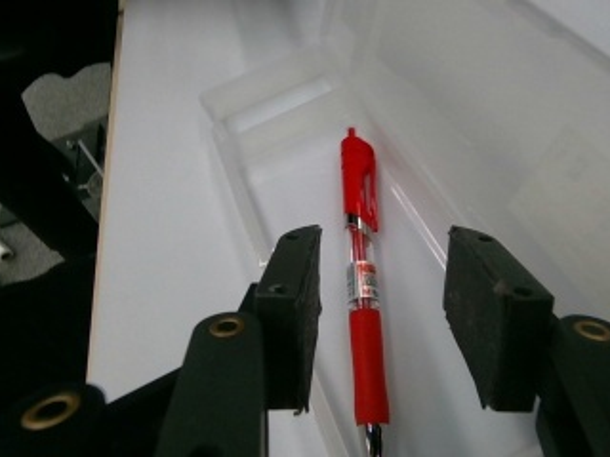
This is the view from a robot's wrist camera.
Euclidean the surface at (155, 423)–the surface at (424, 126) ... 0.174 meters
estimated 3D distance, the surface at (244, 86) to the surface at (265, 191) ... 0.069 meters
the surface at (458, 385) camera distance ... 0.138 meters
far object the surface at (424, 126) vs the surface at (244, 86) ... the surface at (244, 86)
the surface at (458, 385) → the surface at (20, 242) length ... 1.510 meters
the surface at (265, 191) observed depth ... 0.207 meters
